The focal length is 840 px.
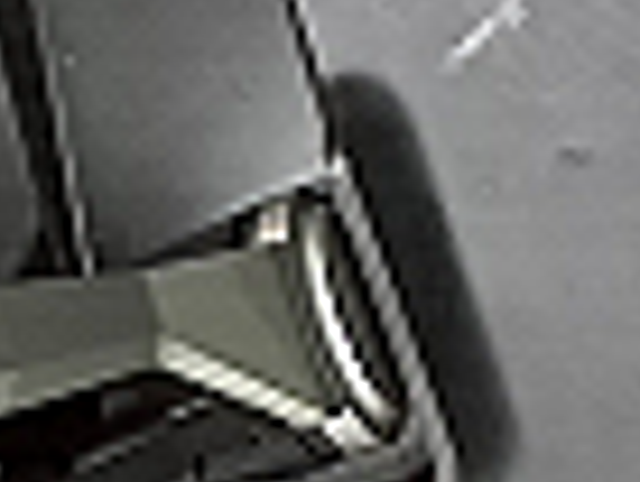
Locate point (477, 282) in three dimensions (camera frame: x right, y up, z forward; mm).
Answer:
(71, -20, 386)

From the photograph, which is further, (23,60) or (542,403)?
(23,60)

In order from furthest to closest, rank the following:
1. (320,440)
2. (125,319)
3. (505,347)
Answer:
(505,347) → (320,440) → (125,319)

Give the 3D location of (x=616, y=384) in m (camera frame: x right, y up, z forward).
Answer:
(0.128, -0.063, 0.367)

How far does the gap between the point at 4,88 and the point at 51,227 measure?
94 mm

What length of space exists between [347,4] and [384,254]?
0.424ft

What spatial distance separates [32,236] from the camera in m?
0.508

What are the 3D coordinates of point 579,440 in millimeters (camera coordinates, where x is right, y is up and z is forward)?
(113, -88, 368)

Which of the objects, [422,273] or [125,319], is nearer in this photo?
[125,319]

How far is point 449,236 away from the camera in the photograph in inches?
15.45

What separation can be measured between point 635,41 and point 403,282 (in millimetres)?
147

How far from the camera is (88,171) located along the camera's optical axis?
0.520 metres

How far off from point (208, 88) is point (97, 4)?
0.371 ft

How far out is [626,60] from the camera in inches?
15.12

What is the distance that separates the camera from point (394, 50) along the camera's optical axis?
1.364 feet

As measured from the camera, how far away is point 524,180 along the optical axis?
38.8cm

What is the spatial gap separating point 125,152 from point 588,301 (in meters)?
0.286

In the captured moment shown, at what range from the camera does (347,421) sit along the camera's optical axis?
348 millimetres

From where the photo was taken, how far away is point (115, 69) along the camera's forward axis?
0.523m

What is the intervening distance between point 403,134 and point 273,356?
0.455 feet

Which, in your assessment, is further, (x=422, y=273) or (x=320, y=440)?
(x=422, y=273)

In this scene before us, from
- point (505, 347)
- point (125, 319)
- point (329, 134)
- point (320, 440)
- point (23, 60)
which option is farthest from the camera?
point (23, 60)

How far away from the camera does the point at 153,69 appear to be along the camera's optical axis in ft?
1.673
